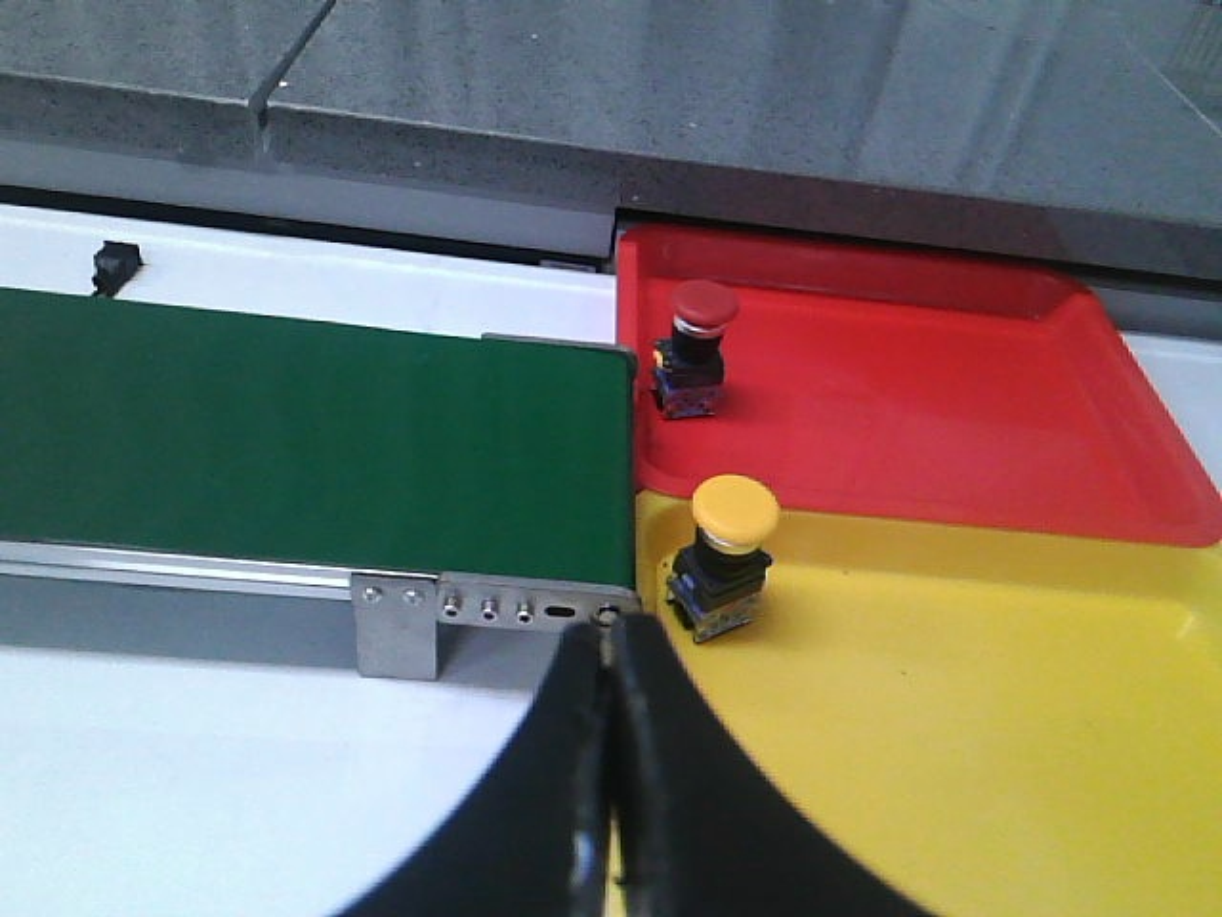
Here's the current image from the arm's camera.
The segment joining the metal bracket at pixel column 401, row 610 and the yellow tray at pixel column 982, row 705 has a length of 26.1 centimetres.
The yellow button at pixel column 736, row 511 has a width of 3.7 centimetres.
